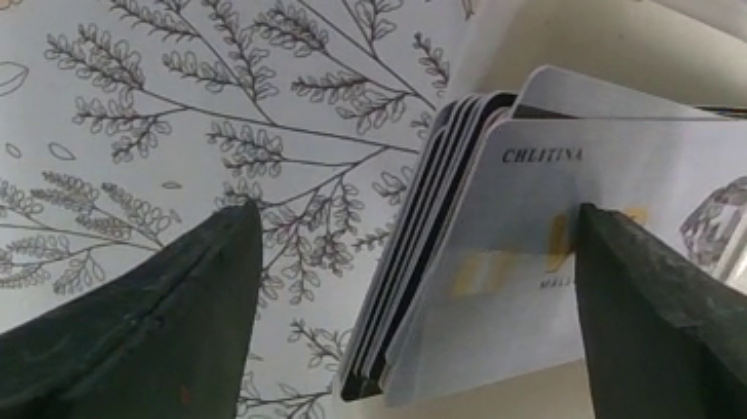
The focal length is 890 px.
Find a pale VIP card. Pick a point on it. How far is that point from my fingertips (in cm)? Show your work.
Where the fingertips would meet: pixel (422, 230), depth ≈ 14.9 cm
Pale VIP card: pixel (493, 329), depth ≈ 14.7 cm
Ahead = object depth - fingertip depth = 14.7 - 14.9 = -0.2 cm
Right of the fingertips ≈ 1.2 cm
Down from the fingertips ≈ 1.6 cm
Straight-line distance = √(ahead² + right² + down²) = √((-0.2)² + 1.2² + 1.6²) = 2.0 cm
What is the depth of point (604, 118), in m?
0.135
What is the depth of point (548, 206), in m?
0.138
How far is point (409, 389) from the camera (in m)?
0.139
